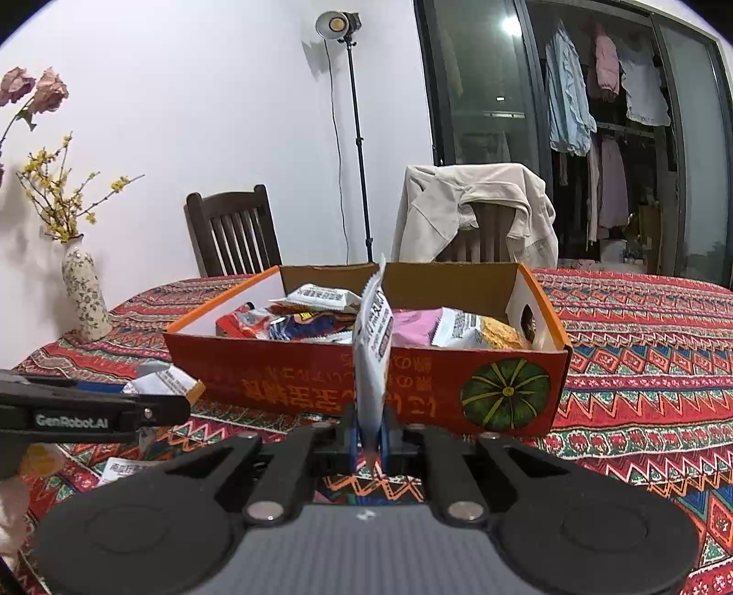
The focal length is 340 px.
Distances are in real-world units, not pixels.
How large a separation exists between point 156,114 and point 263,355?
2.890 ft

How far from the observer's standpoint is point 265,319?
1.023 ft

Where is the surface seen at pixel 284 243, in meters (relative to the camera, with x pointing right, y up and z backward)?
(-0.344, 0.360, -1.345)

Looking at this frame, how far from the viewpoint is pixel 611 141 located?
2150mm

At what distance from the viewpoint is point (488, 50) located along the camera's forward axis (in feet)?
4.596

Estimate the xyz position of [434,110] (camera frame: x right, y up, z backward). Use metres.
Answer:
(0.370, 1.228, -1.593)

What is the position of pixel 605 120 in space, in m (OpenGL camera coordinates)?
(2.070, 1.831, -1.983)

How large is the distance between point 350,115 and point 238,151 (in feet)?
2.682

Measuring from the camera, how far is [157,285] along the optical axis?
76.1 cm

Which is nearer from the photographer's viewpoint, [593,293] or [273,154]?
[593,293]

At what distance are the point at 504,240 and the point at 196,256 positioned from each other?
0.986m

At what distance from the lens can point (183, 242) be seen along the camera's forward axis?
2.748 feet

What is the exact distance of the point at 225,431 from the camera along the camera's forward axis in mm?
250

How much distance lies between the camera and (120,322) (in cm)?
52.0

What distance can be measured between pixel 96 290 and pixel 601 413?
72.8cm

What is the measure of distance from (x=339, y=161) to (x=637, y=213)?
316.6 cm

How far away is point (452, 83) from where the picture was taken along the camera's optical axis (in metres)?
1.544

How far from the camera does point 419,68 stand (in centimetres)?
147.0

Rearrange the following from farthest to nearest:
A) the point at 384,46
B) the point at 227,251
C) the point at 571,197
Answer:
1. the point at 571,197
2. the point at 384,46
3. the point at 227,251

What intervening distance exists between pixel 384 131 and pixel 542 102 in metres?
0.946

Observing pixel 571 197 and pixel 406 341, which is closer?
pixel 406 341

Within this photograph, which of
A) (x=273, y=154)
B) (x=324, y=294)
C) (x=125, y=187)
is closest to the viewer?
(x=324, y=294)
